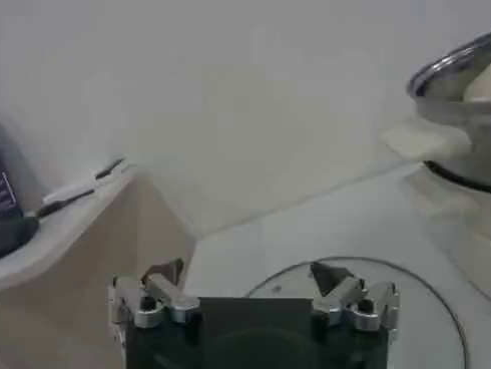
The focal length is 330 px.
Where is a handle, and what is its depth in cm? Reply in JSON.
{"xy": [421, 139], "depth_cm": 28.3}
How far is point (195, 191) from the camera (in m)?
0.715
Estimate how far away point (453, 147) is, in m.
0.261
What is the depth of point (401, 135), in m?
0.307
